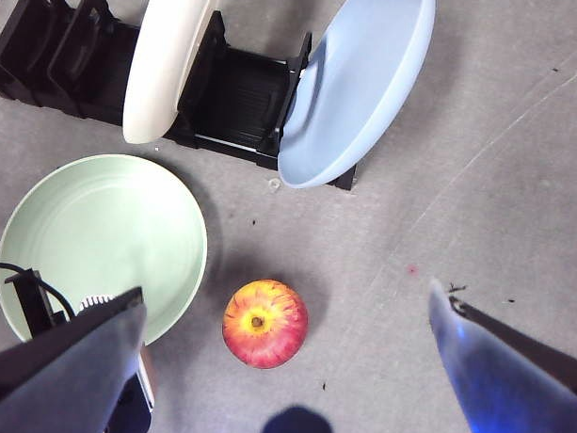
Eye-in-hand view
How far away from the viewer does the apple at (265,322) sit in cm? Round it.
34
Which is closer to the camera if you compare the blue plate at (359,82) and the cream-white plate at (166,63)?
cream-white plate
Is pixel (259,288) or is pixel (10,41) the farther one from the camera?
pixel (10,41)
how far apart the blue plate at (359,82) and the apple at (265,322)
[cm] Round it.
22
So how far away from us is pixel (520,280) in this picture in cm? Round it.
39
